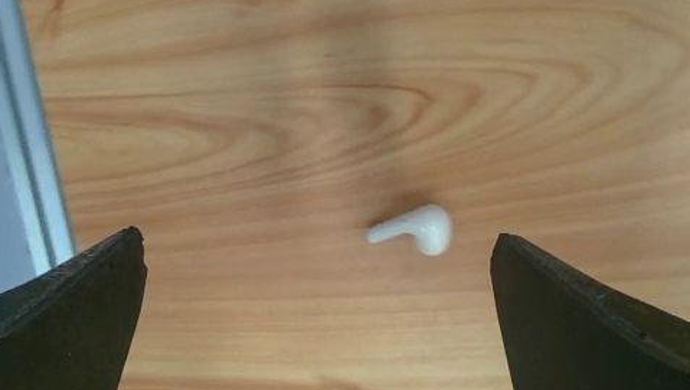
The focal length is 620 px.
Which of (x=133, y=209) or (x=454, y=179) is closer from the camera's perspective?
(x=454, y=179)

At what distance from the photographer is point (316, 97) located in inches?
9.16

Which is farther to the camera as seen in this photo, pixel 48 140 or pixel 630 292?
pixel 48 140

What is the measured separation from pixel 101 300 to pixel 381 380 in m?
0.16

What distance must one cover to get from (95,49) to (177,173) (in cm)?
6.0

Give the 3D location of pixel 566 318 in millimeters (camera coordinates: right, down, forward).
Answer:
(38, 21, 108)

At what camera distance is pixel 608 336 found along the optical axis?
0.09 metres

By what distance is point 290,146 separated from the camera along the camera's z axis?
239mm

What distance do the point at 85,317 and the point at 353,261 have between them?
14.3 centimetres

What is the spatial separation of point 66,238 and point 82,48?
8.3cm

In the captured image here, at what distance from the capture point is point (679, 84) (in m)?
0.21

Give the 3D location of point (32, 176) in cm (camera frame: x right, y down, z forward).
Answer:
(-14.3, -0.9, 27.8)

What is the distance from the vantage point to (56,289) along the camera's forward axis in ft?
0.34

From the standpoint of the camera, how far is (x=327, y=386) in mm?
261

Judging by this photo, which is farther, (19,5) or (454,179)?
(19,5)

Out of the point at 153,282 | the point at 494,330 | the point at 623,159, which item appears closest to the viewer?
the point at 623,159

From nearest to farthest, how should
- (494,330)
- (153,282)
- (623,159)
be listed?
(623,159) → (494,330) → (153,282)

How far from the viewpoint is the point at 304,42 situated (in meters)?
0.23

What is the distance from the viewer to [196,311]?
265mm

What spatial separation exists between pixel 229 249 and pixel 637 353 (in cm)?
18.9

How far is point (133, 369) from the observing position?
278 mm

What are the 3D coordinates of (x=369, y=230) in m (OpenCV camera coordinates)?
(0.009, 0.013, 0.237)

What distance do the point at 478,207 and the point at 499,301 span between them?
89mm
